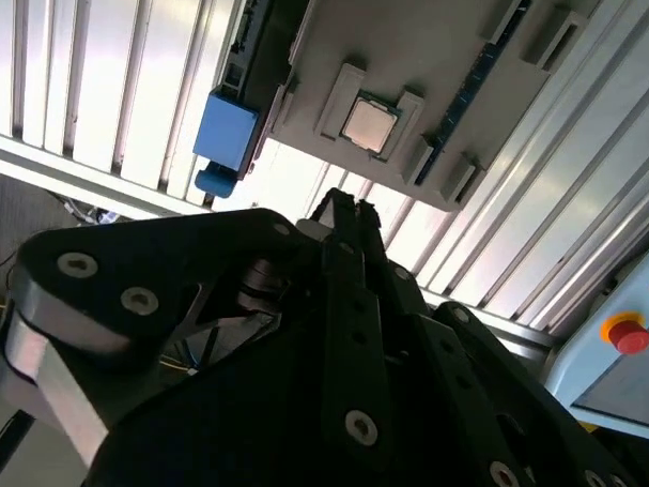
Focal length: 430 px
the spot at (x=600, y=191)-the spot at (x=195, y=49) closer to camera	the spot at (x=195, y=49)
measured distance the spot at (x=600, y=191) to the spot at (x=449, y=198)	5.4 inches
depth reading for the spot at (x=449, y=198)	13.0 inches
the spot at (x=588, y=450) z-depth	3.4 inches
the spot at (x=413, y=148) z-depth	12.9 inches
the spot at (x=630, y=119) z distance from camera	12.8 inches
the spot at (x=70, y=295) distance from lens	2.6 inches
